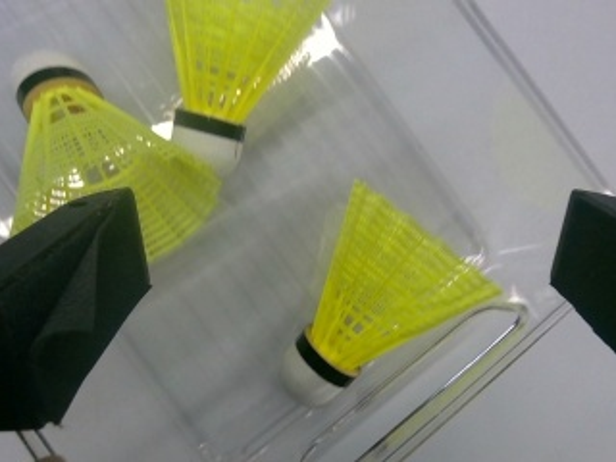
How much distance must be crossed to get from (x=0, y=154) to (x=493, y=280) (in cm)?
21.6

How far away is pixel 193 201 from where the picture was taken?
0.545ft

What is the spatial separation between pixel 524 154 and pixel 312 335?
0.446 ft

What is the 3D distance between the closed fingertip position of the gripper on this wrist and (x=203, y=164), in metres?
0.068

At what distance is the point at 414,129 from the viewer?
19.3cm

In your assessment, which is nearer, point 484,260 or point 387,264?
point 387,264

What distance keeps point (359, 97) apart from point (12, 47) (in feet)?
0.480

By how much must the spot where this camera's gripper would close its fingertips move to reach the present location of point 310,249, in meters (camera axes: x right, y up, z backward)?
(-0.009, -0.012, -0.074)

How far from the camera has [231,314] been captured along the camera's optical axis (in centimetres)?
17.5

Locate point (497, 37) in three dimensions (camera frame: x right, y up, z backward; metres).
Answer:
(0.095, 0.097, -0.203)

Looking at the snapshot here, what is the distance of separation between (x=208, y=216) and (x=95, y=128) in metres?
0.055

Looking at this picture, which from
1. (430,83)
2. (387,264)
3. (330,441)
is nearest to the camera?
(387,264)

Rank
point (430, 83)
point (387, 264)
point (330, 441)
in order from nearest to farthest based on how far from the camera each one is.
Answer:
point (387, 264)
point (330, 441)
point (430, 83)

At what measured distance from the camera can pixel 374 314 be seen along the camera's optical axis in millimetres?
141

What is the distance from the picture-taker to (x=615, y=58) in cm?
20.9

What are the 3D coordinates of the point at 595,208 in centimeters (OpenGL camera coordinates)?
(5.6, 0.4, -7.8)

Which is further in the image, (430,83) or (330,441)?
(430,83)

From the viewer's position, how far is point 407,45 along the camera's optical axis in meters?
0.197

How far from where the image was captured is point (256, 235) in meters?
0.180

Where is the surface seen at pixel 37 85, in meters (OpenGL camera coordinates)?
(-0.095, 0.051, -0.152)

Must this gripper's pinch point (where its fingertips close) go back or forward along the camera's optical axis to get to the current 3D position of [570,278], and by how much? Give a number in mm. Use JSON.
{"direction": "back", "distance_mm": 22}

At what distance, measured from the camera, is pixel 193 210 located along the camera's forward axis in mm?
169

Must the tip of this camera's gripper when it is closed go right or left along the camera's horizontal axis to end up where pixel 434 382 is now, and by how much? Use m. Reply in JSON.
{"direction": "right", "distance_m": 0.045}

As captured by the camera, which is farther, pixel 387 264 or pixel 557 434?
pixel 557 434

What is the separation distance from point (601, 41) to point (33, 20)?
0.271m

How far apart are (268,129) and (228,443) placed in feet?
0.433

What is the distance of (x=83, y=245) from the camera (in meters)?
0.071
